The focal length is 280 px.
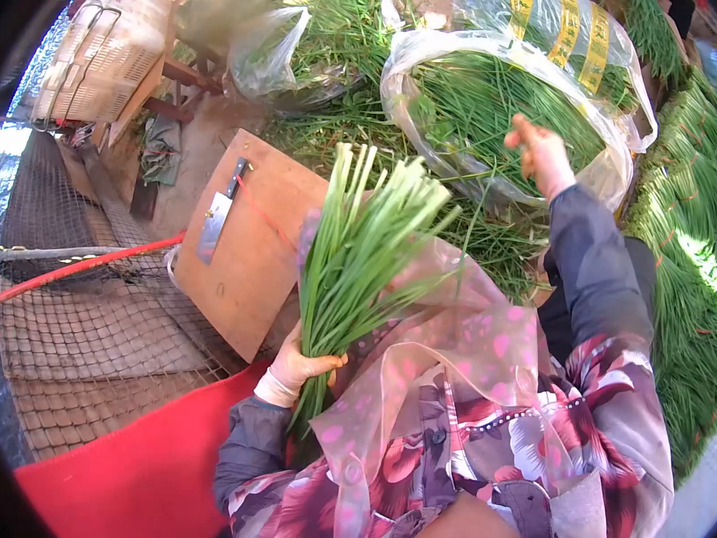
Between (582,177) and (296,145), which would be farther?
(296,145)

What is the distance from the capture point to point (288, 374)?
0.320 metres

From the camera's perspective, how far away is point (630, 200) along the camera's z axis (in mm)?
514

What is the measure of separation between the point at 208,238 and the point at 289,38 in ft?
1.664

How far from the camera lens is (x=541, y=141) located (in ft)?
0.863

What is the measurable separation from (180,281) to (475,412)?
768mm

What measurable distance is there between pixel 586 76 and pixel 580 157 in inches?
10.14

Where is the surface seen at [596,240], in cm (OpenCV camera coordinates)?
(25.5, -3.1, 21.2)

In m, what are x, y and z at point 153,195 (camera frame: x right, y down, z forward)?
(-1.048, -0.365, 1.075)

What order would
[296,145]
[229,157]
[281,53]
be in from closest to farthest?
[281,53] < [229,157] < [296,145]

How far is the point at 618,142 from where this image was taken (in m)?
0.351

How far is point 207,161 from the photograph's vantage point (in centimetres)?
94.9

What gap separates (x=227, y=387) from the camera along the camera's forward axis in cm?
50.8

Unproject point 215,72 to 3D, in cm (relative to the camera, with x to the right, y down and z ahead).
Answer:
(-72.9, -95.9, 96.4)

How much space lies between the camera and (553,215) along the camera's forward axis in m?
0.268

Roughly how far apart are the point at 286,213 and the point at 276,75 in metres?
0.311

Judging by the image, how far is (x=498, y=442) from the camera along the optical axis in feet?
0.520

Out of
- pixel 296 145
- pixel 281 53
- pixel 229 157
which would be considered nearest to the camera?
pixel 281 53

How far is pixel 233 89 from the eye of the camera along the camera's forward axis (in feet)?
1.938

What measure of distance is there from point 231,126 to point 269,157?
0.567 m

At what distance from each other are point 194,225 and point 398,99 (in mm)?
589

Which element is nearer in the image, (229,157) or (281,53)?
(281,53)

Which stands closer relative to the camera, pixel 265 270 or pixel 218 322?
pixel 265 270
